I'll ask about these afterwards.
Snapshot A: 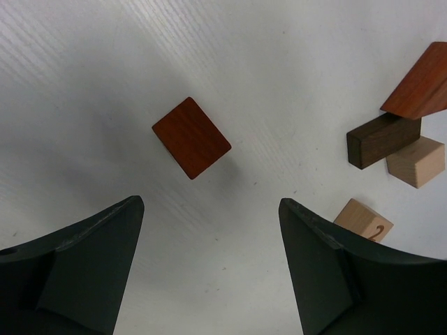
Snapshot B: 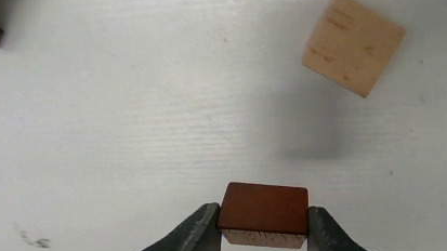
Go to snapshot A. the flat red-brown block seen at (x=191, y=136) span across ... 3.9 centimeters
